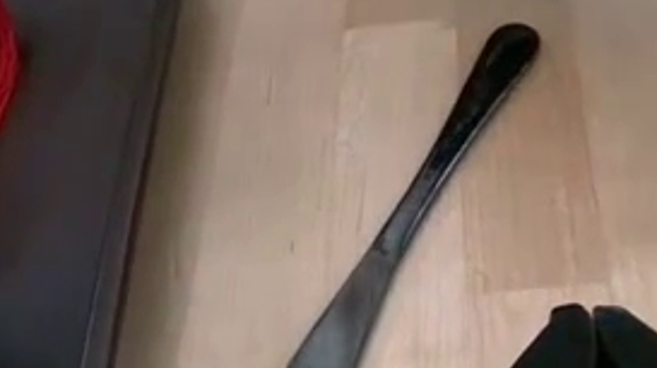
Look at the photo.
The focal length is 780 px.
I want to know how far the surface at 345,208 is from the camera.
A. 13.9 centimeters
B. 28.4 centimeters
B
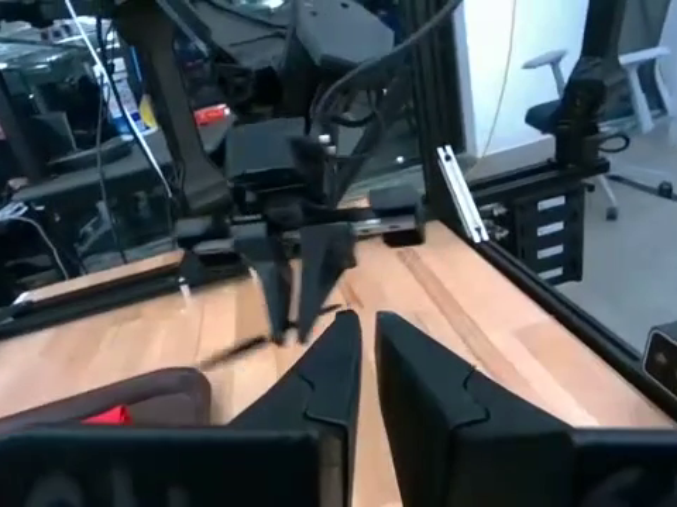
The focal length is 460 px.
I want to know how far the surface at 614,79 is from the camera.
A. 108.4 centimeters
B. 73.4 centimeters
B
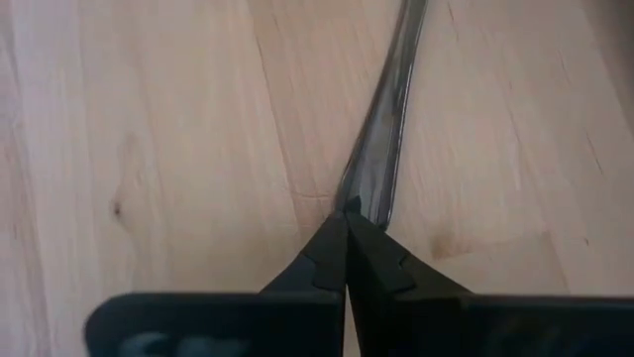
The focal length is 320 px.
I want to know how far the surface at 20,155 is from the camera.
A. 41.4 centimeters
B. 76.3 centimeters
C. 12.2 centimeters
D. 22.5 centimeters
C
